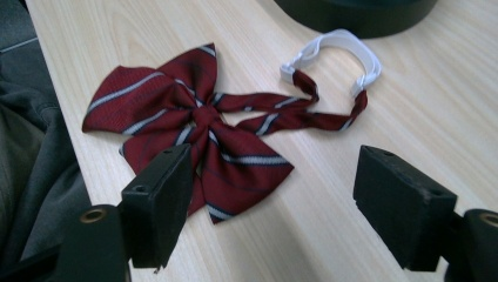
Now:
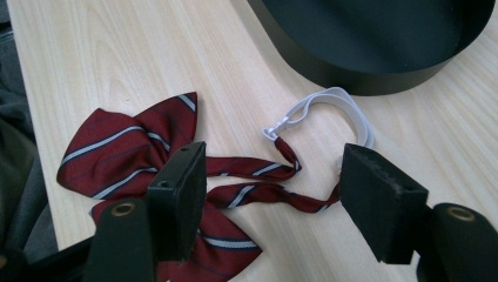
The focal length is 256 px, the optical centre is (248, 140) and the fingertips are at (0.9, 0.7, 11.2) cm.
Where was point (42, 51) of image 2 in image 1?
[59, 24]
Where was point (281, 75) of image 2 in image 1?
[288, 29]
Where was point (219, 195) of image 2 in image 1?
[246, 125]
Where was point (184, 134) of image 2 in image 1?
[208, 78]
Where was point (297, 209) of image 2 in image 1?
[323, 130]
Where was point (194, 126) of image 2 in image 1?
[215, 71]
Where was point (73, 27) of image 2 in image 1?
[88, 3]
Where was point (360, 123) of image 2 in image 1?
[366, 57]
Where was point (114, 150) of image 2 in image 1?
[139, 95]
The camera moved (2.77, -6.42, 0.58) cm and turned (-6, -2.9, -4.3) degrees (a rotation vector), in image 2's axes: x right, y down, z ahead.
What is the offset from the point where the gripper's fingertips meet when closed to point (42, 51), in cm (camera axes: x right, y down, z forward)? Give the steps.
Match in image 1: (59, 24)
Lens distortion: small
Without the rotation = (59, 24) rotated by (6, 2.9, 4.3) degrees = (79, -19)
Parallax in y = -19 - 51 = -70 px
Pixels from centre = -19 - 140 = -159 px
Depth = (focal length * move down - pixels from centre * move ahead) / parallax = (256 * (-6.42) - (-159) * 0.58) / (-70) = (-1643.52 - (-92.22)) / (-70) = -1551.3 / (-70) = 22.2 cm
Right of the camera ~ -18.0 cm
Down from the camera ~ -7.8 cm
Offset = (right, down, depth) - fingertips = (-18.0, -7.8, 22.2) - (0.9, 0.7, 11.2) = (-18.9, -8.5, 11.0) cm
Between the fingers? no
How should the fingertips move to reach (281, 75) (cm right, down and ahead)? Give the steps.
Match in image 1: (288, 29)
Lens distortion: small
Without the rotation = (288, 29) rotated by (6, 2.9, 4.3) degrees = (314, -2)
Parallax in y = -2 - 75 = -77 px
Pixels from centre = -2 - 140 = -142 px
Depth = (focal length * move down - pixels from centre * move ahead) / parallax = (256 * (-6.42) - (-142) * 0.58) / (-77) = (-1643.52 - (-82.36)) / (-77) = -1561.16 / (-77) = 20.3 cm
Right of the camera = (x - centre x) * depth / focal length = (281 - 248) * 20.3 / 256 = 2.6 cm
Down from the camera = (y - centre y) * depth / focal length = (75 - 140) * 20.3 / 256 = -5.2 cm
Offset = (right, down, depth) - fingertips = (2.6, -5.2, 20.3) - (0.9, 0.7, 11.2) = (1.7, -5.9, 9.1) cm
Between the fingers? no
